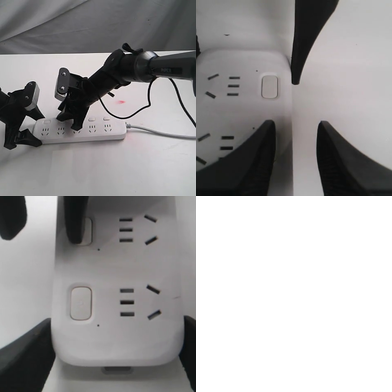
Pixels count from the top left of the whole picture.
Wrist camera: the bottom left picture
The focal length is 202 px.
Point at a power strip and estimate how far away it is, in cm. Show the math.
Position in the image: (116, 274)
Edges: (53, 281), (180, 281)
Size in pixels = 180 - 53 = 127 px
Actual size ~ 7.0 cm
Depth = focal length * actual size / size in pixels = 202 * 7.0 / 127 = 11.1 cm
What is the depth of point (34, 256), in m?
0.144
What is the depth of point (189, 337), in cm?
10.5
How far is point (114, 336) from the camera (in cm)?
10.4
